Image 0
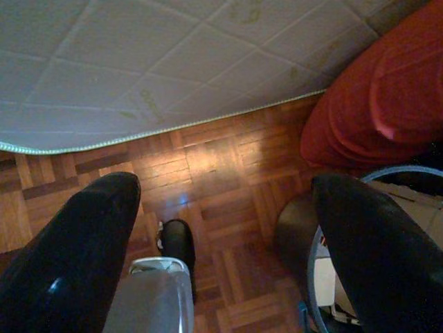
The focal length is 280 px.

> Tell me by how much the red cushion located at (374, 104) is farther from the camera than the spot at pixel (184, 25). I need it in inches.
~3.8 inches
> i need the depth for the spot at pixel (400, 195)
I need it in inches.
~17.2 inches
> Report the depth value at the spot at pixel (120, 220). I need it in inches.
~3.0 inches
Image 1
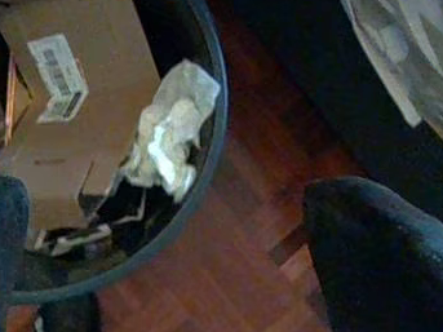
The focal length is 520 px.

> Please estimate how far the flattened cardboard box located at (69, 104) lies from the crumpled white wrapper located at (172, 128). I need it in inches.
~5.6 inches
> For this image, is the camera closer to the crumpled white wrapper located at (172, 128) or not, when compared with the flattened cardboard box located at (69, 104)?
Yes
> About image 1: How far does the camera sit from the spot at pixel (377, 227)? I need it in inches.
~3.2 inches
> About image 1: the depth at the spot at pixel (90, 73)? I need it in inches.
~18.9 inches
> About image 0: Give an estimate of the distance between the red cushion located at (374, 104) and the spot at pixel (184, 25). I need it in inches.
~10.1 inches
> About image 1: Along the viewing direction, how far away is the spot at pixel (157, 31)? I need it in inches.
~17.4 inches
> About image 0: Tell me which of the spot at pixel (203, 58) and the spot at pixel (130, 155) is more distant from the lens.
The spot at pixel (130, 155)
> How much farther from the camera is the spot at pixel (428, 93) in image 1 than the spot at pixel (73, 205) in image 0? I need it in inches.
16.2 inches
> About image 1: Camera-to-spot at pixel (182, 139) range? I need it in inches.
~15.5 inches
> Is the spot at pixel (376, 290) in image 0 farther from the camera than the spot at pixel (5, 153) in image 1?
No
